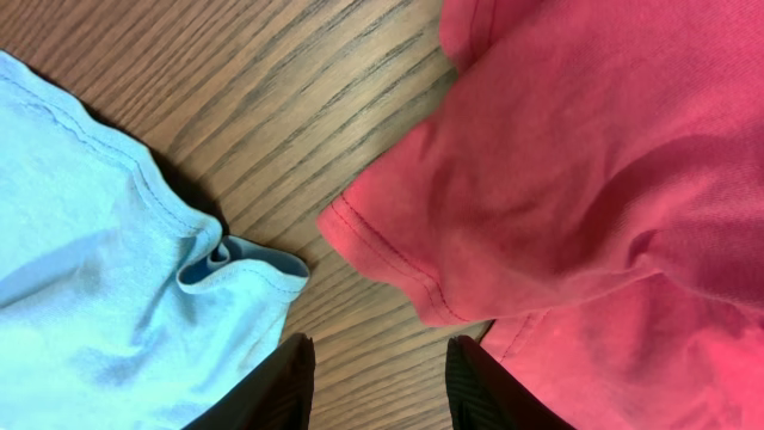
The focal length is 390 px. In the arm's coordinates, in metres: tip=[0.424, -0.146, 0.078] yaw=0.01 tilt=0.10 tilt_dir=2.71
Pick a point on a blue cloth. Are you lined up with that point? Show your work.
Blue cloth: at (145, 300)
Spot straight below the gripper: (396, 229)
Error right in the image ≈ -0.122 m
Error up in the image ≈ -0.043 m
Image right, in the arm's axes = (cos(yaw), sin(yaw)) = (cos(0.01), sin(0.01)) = (1.000, 0.010)
Image up, in the arm's axes = (-sin(yaw), cos(yaw)) = (-0.010, 1.000)
Move = error right × image right + error up × image up = -0.122 × (1.000, 0.010) + (-0.043) × (-0.010, 1.000) = (-0.122, -0.044) m
New position = tip + move = (0.424, -0.146) + (-0.122, -0.044) = (0.302, -0.190) m
Length of the move = √((-0.122)² + (-0.044)²) = 0.130 m
Lined up (within 0.02 m)? 0.130 ≥ 0.02, so no
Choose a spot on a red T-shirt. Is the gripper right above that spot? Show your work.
Red T-shirt: at (555, 214)
Spot straight below the gripper: (396, 229)
Error right in the image ≈ 0.059 m
Error up in the image ≈ 0.015 m
Image right, in the arm's axes = (cos(yaw), sin(yaw)) = (cos(0.01), sin(0.01)) = (1.000, 0.010)
Image up, in the arm's axes = (-sin(yaw), cos(yaw)) = (-0.010, 1.000)
Move = error right × image right + error up × image up = 0.059 × (1.000, 0.010) + 0.015 × (-0.010, 1.000) = (0.059, 0.016) m
New position = tip + move = (0.424, -0.146) + (0.059, 0.016) = (0.483, -0.130) m
Length of the move = √(0.059² + 0.016²) = 0.061 m
Lined up (within 0.02 m)? 0.061 ≥ 0.02, so no
